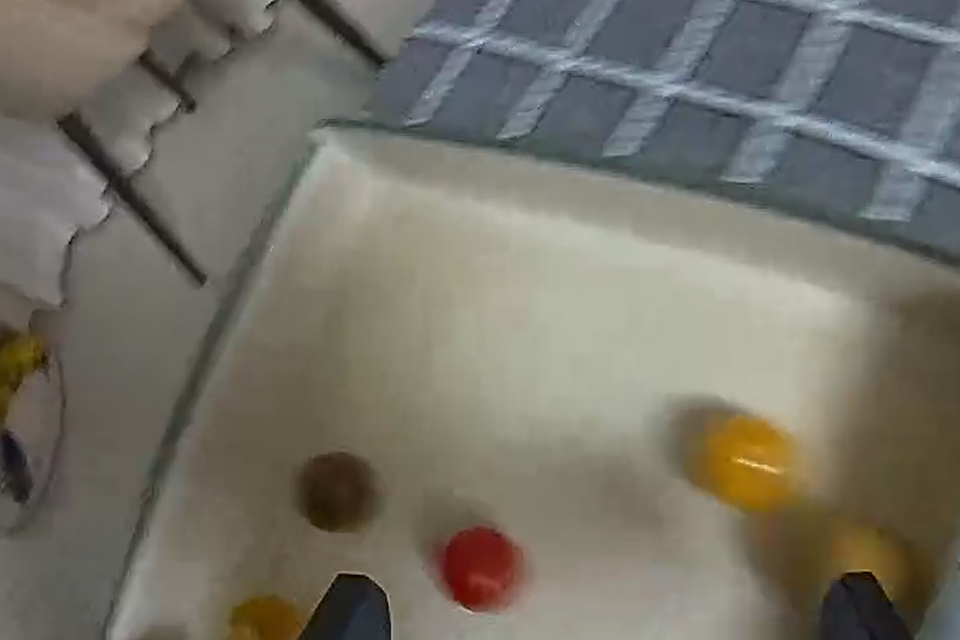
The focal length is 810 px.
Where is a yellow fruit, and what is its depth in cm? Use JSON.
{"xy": [748, 457], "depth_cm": 17.0}
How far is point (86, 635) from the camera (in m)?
1.057
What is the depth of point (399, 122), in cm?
27.0
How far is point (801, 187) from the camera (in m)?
0.205
